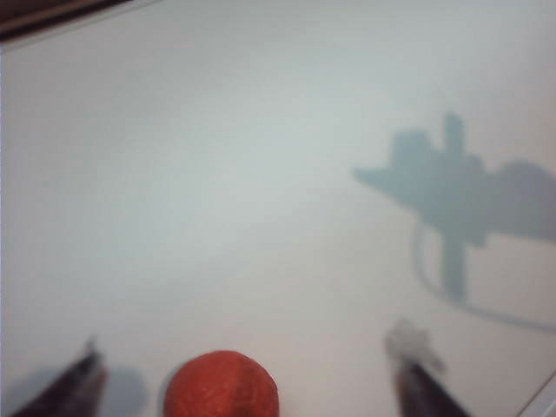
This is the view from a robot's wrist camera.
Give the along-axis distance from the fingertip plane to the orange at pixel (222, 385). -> ~89 millimetres.
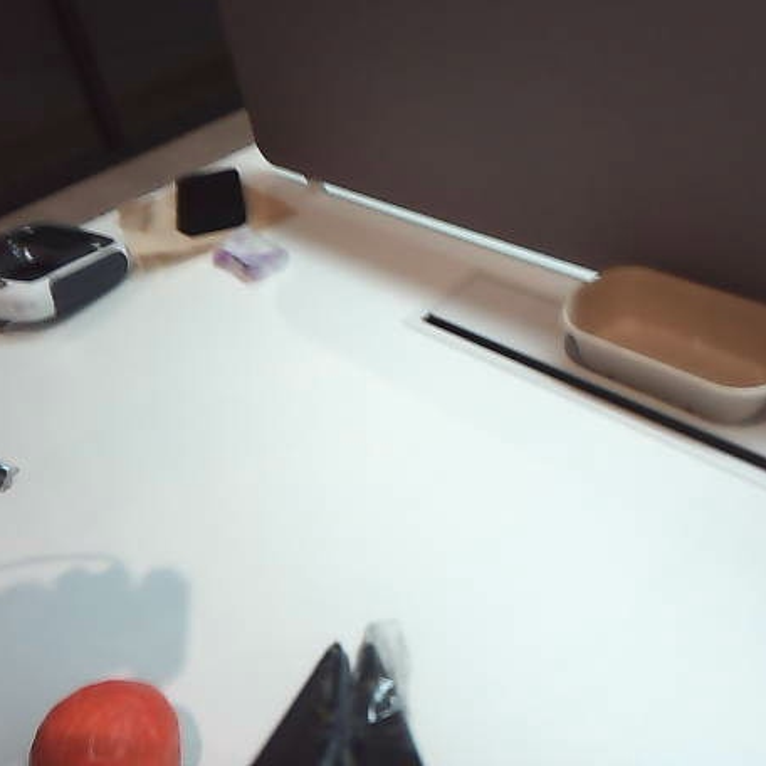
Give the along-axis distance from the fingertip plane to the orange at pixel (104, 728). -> ~165 millimetres.
